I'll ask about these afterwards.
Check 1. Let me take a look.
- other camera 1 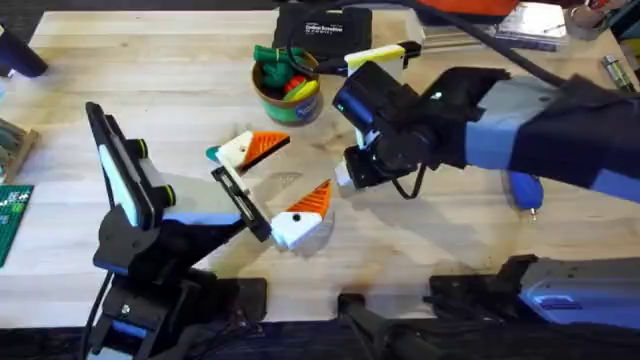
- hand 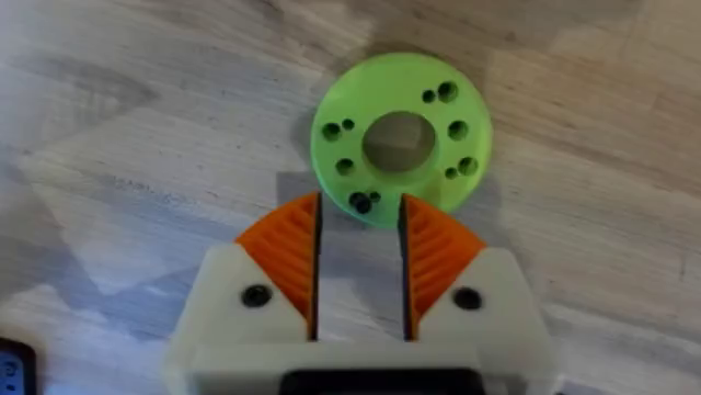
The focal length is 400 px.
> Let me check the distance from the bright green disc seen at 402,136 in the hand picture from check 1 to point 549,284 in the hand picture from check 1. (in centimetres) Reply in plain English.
The segment joining the bright green disc seen at 402,136 in the hand picture from check 1 and point 549,284 in the hand picture from check 1 has a length of 13.3 cm.
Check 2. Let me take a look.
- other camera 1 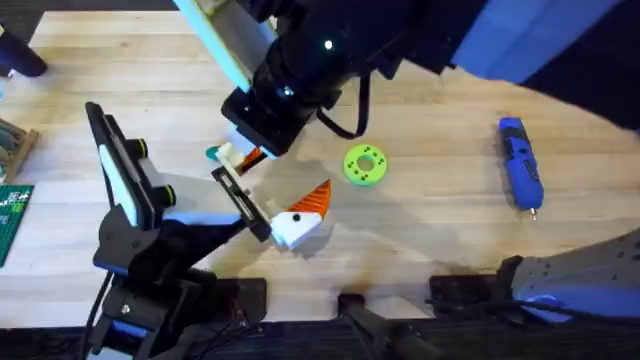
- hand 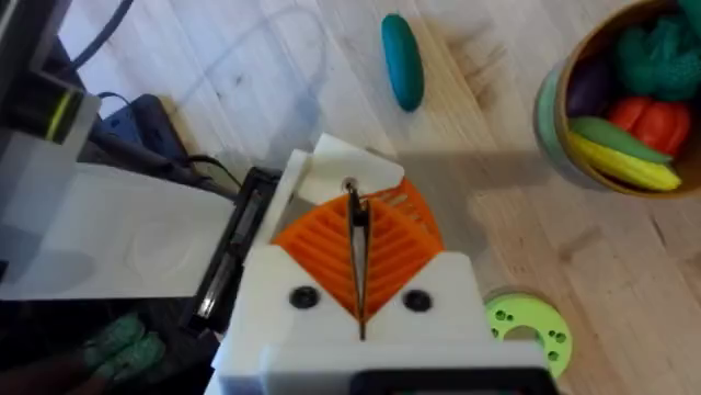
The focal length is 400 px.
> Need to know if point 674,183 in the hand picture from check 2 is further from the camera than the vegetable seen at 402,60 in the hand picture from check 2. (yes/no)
No
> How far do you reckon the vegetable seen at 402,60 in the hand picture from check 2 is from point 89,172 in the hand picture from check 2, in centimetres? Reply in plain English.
The direct distance between the vegetable seen at 402,60 in the hand picture from check 2 and point 89,172 in the hand picture from check 2 works out to 27.2 cm.
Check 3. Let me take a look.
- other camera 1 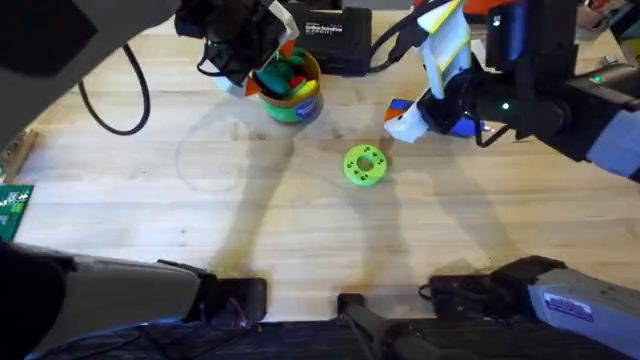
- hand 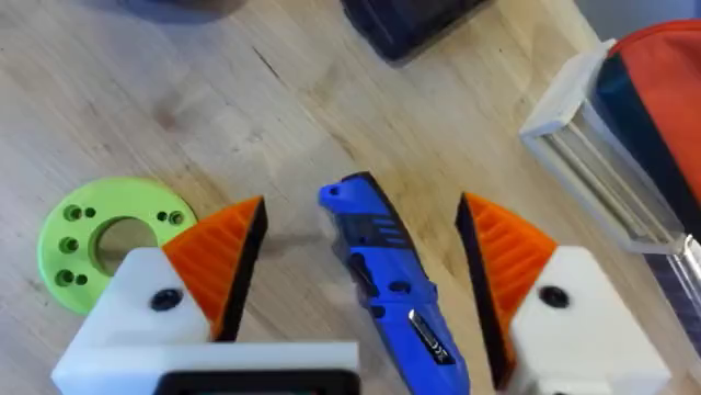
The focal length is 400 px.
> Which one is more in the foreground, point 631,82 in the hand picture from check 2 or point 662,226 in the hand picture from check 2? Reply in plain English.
Between point 631,82 in the hand picture from check 2 and point 662,226 in the hand picture from check 2, the lens is nearest to point 631,82 in the hand picture from check 2.
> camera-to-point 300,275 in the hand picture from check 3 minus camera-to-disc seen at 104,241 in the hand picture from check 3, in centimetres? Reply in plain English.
With the disc seen at 104,241 in the hand picture from check 3 set to zero depth, point 300,275 in the hand picture from check 3 sits at 4.6 cm.
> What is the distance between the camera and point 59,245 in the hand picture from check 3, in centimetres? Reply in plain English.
The distance between the lens and point 59,245 in the hand picture from check 3 is 23.7 cm.
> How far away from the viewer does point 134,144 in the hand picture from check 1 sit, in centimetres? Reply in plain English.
Looking through the camera, point 134,144 in the hand picture from check 1 is about 22.1 cm away.
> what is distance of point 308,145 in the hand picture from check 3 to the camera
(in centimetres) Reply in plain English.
The camera sees point 308,145 in the hand picture from check 3 at a depth of 31.6 cm.
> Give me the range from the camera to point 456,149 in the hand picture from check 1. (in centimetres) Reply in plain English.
Point 456,149 in the hand picture from check 1 has a depth from the camera of 19.6 cm.
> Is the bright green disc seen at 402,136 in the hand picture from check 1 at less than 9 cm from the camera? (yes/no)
No
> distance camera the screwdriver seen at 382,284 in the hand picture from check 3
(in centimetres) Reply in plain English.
The z-distance from the camera to the screwdriver seen at 382,284 in the hand picture from check 3 is 25.1 cm.
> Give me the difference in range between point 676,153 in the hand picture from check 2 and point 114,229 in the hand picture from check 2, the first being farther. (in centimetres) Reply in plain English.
The additional distance from the camera to point 676,153 in the hand picture from check 2, beyond point 114,229 in the hand picture from check 2, is 14.6 cm.
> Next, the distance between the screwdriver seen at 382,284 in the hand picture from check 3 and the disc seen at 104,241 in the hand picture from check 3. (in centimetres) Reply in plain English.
From the screwdriver seen at 382,284 in the hand picture from check 3 to the disc seen at 104,241 in the hand picture from check 3 it is 18.1 cm.
